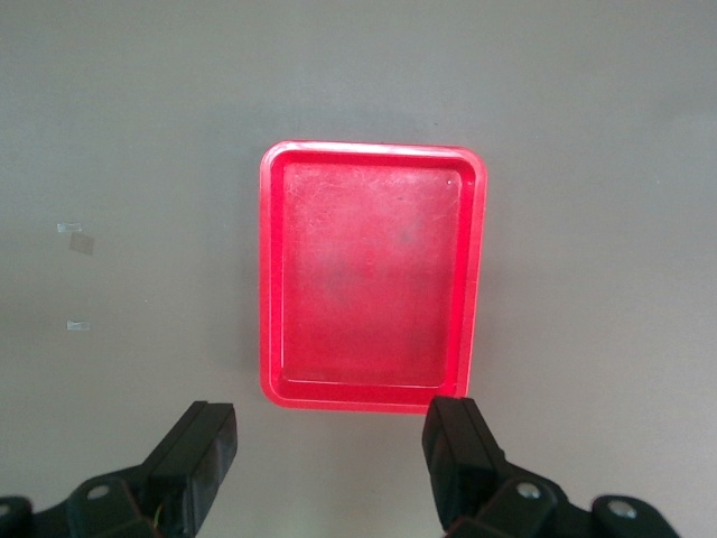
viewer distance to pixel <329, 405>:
0.557 m
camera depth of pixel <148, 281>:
0.564 m
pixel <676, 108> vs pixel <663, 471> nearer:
pixel <676, 108>
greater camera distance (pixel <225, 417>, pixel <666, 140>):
pixel <666, 140>
